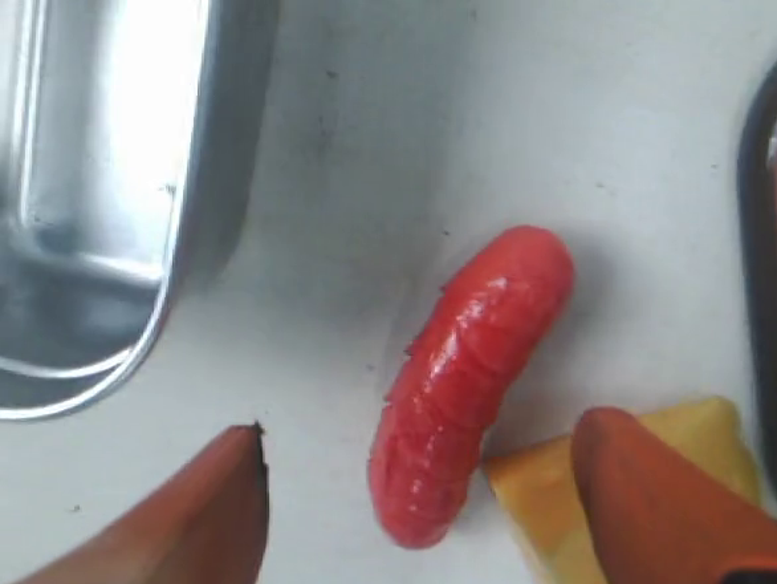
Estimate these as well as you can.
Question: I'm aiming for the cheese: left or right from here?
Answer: right

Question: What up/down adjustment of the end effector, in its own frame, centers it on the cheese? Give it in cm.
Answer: 3.1 centimetres down

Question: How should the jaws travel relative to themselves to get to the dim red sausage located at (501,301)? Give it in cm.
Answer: 1.8 centimetres right, 1.7 centimetres up, 4.3 centimetres forward

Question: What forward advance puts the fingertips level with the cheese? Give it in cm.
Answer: 3.9 centimetres

